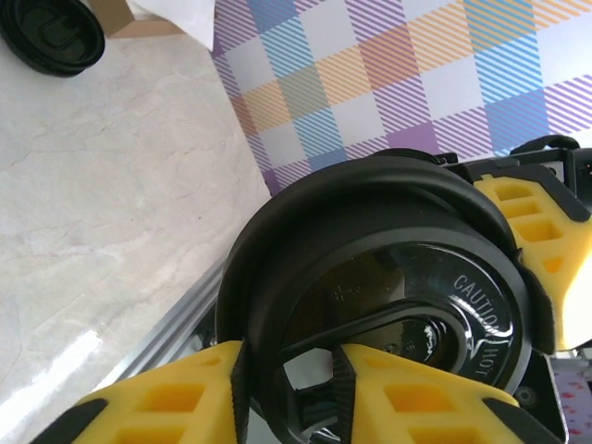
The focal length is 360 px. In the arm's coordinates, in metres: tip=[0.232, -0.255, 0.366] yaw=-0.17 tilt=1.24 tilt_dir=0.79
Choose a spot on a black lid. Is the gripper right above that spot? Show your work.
Black lid: pixel (388, 277)
Where the gripper would land: (293, 360)
Gap right in the picture ≈ 0.000 m
Gap up in the picture ≈ 0.017 m
Picture right, in the arm's axes = (cos(yaw), sin(yaw)) = (cos(-0.17), sin(-0.17)) = (0.986, -0.169)
Picture up, in the arm's axes = (-sin(yaw), cos(yaw)) = (0.169, 0.986)
Move = gap right · picture right + gap up · picture up = 0.000 · (0.986, -0.169) + 0.017 · (0.169, 0.986) = (0.003, 0.017) m
Goal = tip + move = (0.232, -0.255) + (0.003, 0.017) = (0.235, -0.238) m
Distance to move = √(0.003² + 0.017²) = 0.017 m
Lined up (within 0.02 m)? 0.017 < 0.02, so yes
